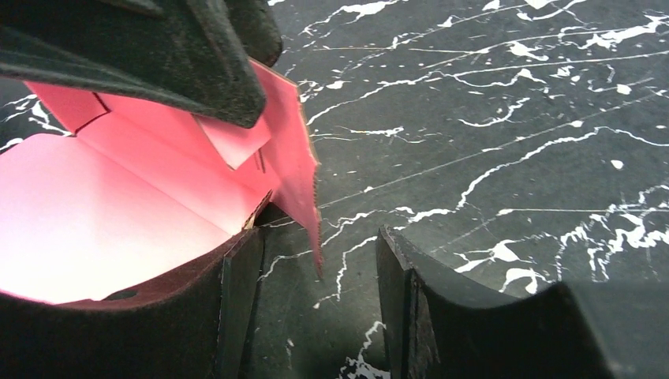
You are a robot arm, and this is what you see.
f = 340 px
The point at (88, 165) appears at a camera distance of 185 mm.
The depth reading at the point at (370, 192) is 165 mm.
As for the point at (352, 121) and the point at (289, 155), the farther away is the point at (352, 121).
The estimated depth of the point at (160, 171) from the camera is 179 mm.
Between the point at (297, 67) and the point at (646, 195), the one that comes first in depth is the point at (646, 195).
